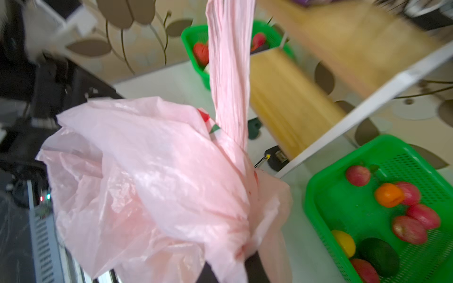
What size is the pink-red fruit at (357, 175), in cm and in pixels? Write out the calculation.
Actual size ≈ 5.5 cm
Opposite edges: (354, 185), (361, 166)
Apparent size = sqrt((361 - 354)^2 + (185 - 166)^2) = 20 px
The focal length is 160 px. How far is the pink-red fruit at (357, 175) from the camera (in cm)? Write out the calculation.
Distance from the camera = focal length * actual size / apparent size = 160 * 5.5 / 20 = 44.0 cm
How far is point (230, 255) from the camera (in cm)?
6.5
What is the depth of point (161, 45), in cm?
61.1
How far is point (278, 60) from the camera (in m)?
0.446
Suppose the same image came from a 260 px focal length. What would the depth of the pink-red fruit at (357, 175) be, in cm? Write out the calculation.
Distance from the camera = focal length * actual size / apparent size = 260 * 5.5 / 20 = 71.5 cm
